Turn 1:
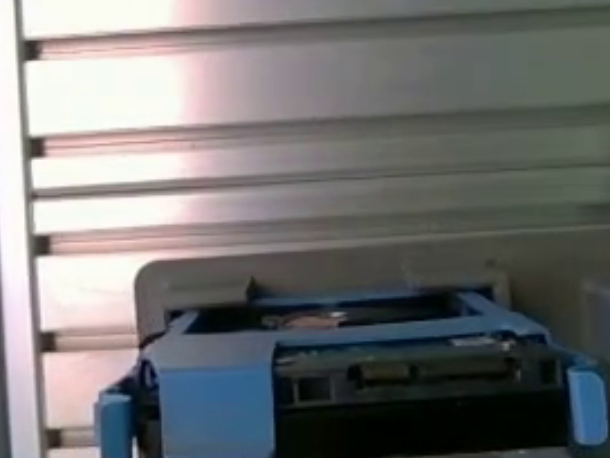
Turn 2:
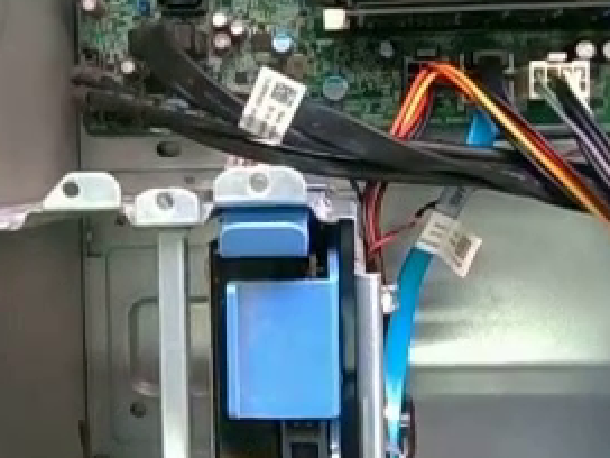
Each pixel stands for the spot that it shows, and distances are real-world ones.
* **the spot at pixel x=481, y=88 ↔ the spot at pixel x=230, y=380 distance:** 0.133 m
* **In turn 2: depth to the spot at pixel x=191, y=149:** 0.317 m
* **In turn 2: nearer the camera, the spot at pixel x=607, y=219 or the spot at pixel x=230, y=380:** the spot at pixel x=230, y=380
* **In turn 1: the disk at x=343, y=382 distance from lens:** 0.209 m
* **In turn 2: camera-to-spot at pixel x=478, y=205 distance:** 0.321 m
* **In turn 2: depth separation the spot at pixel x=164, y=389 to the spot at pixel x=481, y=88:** 0.087 m
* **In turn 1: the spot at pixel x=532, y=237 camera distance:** 0.356 m
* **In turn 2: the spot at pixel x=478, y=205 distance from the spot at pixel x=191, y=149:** 0.105 m
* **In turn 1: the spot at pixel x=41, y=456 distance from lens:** 0.365 m
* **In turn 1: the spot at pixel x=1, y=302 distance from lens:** 0.365 m
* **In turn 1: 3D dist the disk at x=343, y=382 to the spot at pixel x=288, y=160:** 0.163 m
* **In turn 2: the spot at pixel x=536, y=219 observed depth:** 0.320 m
